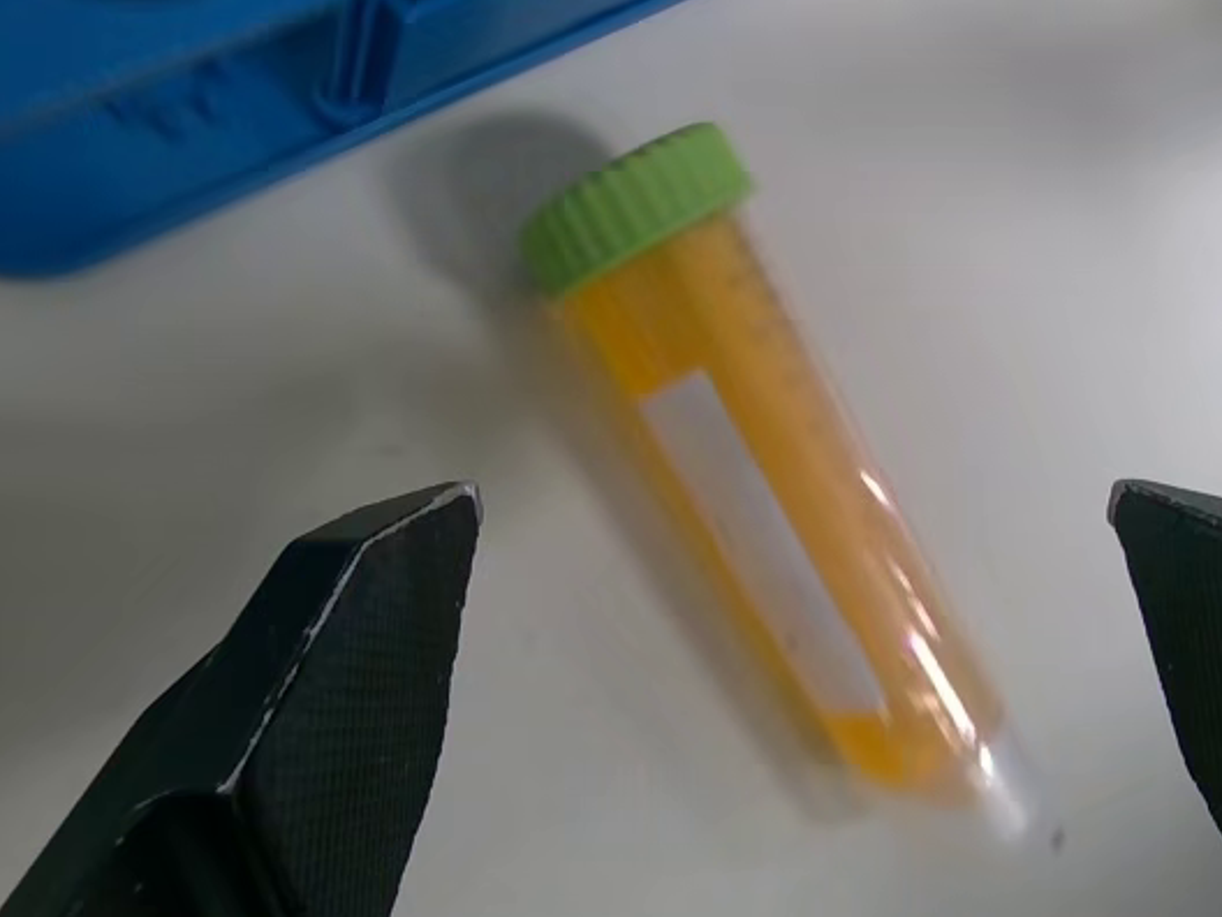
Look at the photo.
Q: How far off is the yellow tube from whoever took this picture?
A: around 14.3 cm
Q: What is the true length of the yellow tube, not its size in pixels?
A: around 11.3 cm
